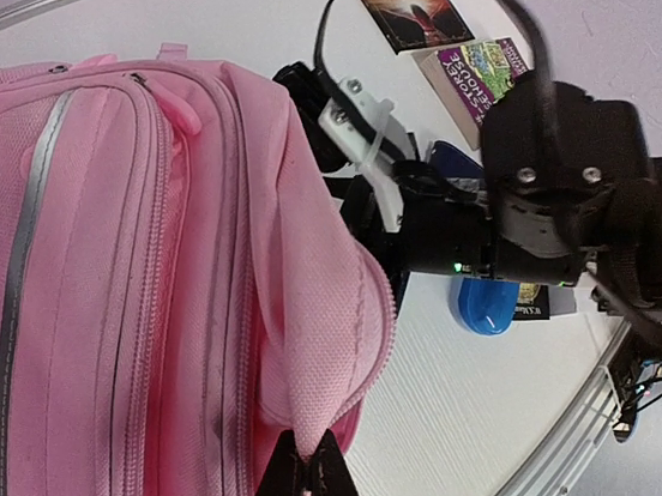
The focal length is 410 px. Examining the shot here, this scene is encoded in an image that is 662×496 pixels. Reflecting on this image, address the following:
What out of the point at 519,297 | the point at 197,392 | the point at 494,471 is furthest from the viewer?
the point at 519,297

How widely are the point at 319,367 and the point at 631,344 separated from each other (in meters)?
0.651

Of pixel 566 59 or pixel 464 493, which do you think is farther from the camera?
pixel 566 59

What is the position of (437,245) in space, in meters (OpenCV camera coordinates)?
(0.055, -0.001, 0.207)

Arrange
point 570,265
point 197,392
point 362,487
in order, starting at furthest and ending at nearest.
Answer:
point 362,487
point 570,265
point 197,392

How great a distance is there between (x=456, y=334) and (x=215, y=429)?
0.335m

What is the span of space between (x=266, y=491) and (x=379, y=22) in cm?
52.4

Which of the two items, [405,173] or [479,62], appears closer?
[405,173]

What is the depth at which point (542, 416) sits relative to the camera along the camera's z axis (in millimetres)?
430

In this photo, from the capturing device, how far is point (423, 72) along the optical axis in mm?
471

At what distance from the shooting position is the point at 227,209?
13.8cm

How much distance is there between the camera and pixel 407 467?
0.350 m

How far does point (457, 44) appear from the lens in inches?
19.53

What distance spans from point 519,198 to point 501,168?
0.040ft

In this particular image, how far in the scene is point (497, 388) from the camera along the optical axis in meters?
0.410

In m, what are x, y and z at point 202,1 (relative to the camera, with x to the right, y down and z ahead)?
(-0.140, -0.272, 0.379)

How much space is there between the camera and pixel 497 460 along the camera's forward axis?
1.285ft

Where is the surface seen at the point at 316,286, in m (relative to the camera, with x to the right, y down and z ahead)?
(-0.003, 0.009, 0.095)

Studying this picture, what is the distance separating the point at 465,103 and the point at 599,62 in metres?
0.342

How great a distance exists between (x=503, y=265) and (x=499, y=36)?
548 millimetres

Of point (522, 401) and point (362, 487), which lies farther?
point (522, 401)

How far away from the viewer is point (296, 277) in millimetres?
97

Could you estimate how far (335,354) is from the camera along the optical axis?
90 mm
